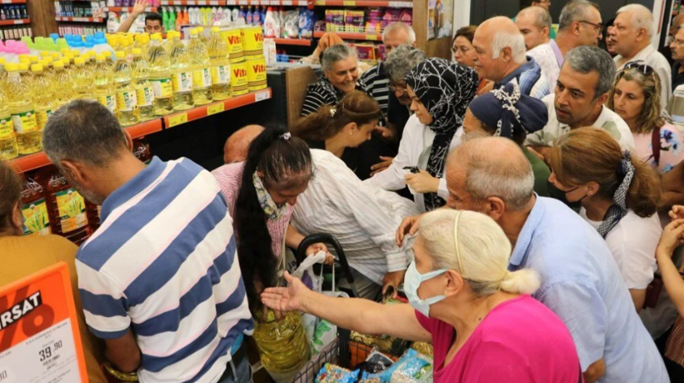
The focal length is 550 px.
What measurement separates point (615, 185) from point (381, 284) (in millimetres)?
1352

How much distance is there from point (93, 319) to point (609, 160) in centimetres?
192

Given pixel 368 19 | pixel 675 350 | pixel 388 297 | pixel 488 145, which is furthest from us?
pixel 368 19

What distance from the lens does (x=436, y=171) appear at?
3328mm

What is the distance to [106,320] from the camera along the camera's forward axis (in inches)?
57.4

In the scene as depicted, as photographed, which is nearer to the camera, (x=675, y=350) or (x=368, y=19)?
(x=675, y=350)

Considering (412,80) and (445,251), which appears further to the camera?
(412,80)

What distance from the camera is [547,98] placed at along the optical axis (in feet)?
11.6

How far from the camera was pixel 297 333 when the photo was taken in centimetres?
248

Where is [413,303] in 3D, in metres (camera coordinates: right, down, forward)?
(0.22, 0.34, 1.67)

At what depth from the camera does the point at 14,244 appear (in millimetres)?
1500

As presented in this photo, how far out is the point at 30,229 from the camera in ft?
7.66

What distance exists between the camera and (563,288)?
1.70m

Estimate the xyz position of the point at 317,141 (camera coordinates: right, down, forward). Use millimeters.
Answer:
(-152, -317, 3492)

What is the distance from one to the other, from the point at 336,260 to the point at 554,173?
1.16 m

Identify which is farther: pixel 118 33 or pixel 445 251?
pixel 118 33

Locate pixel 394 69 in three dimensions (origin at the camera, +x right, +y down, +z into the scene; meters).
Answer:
(0.38, -0.89, 4.04)

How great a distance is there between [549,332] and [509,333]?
0.38 ft

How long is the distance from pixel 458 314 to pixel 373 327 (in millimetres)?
533

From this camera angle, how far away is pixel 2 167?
5.33ft

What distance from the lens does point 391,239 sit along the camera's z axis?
286 cm

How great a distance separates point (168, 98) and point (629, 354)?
243cm

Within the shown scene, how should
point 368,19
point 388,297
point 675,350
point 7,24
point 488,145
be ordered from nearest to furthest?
1. point 488,145
2. point 675,350
3. point 388,297
4. point 368,19
5. point 7,24
